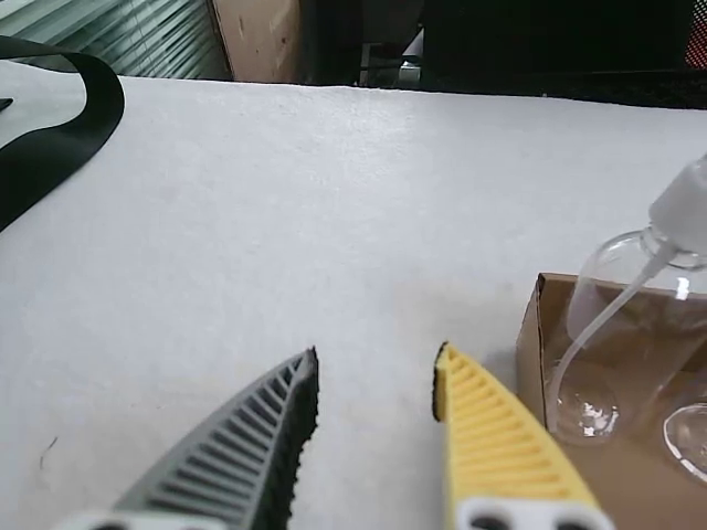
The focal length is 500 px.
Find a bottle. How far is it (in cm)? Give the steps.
Location: (632, 326)
Opposite edges: (589, 259), (694, 351)
Span in pixels = sqrt((694 - 589)^2 + (351 - 259)^2) = 140 px
Real span ≈ 4.7 cm
Distance from the camera = focal length * real span / span in pixels = 500 * 4.7 / 140 = 16.8 cm
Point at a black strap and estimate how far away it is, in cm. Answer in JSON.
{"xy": [40, 159], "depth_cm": 37.8}
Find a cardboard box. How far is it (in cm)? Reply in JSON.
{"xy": [639, 485], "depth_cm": 21.7}
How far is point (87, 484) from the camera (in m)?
0.226
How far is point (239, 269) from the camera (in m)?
0.316
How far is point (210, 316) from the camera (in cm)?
29.1
